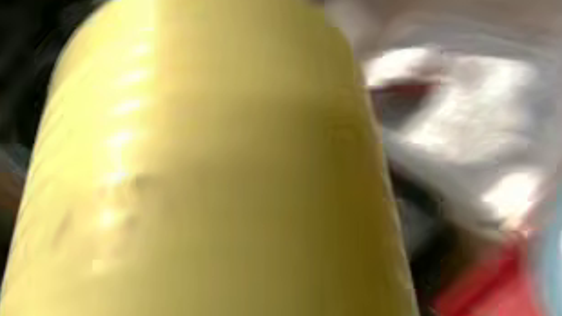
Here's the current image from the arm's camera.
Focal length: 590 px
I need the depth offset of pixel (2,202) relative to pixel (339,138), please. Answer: Approx. 805 mm
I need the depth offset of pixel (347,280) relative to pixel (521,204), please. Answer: Approx. -404 mm
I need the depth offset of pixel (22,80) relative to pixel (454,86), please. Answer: Approx. -393 mm
